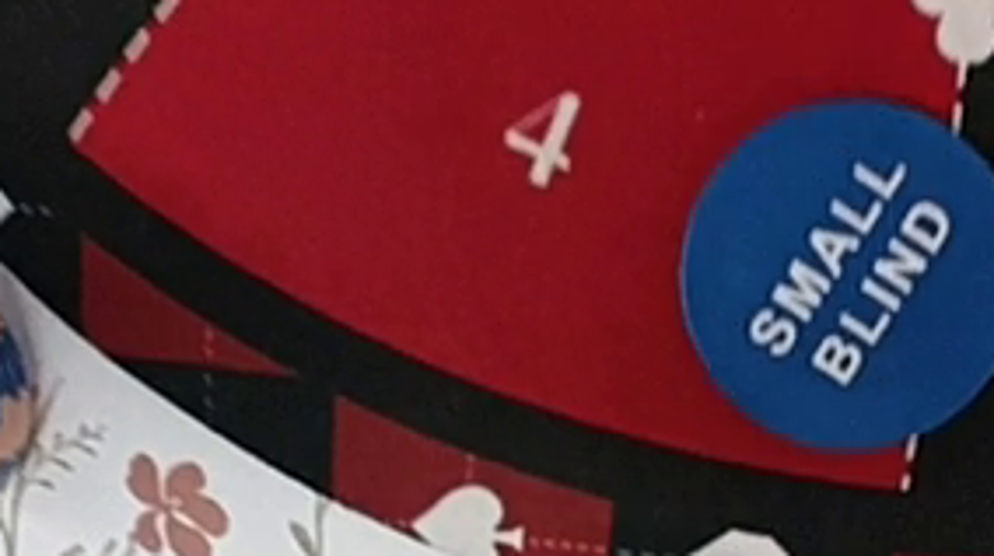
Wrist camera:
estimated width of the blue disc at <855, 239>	48 millimetres
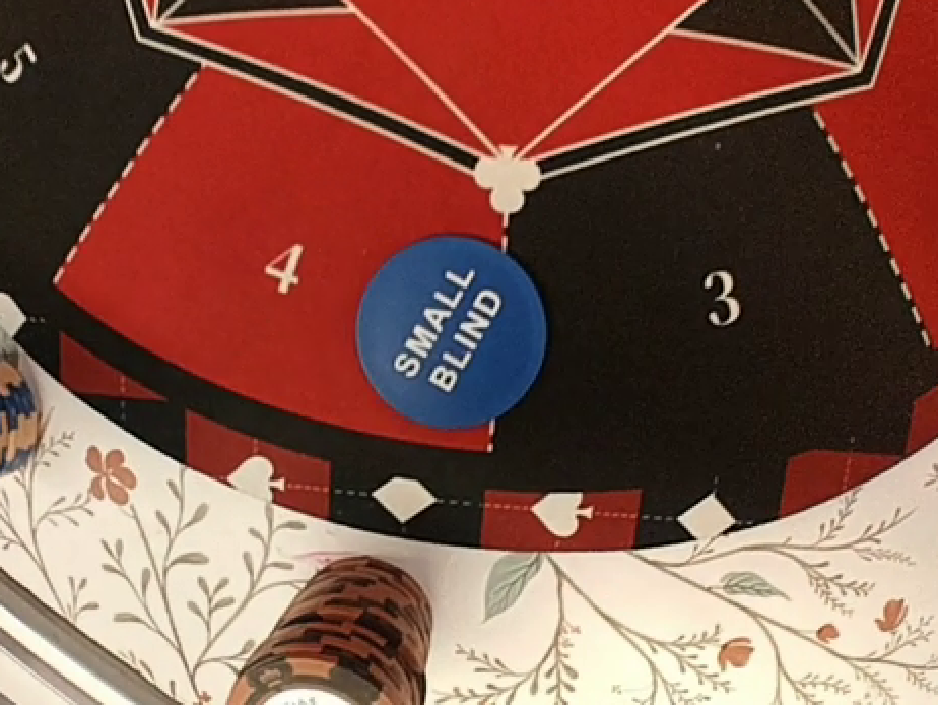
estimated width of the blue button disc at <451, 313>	47 millimetres
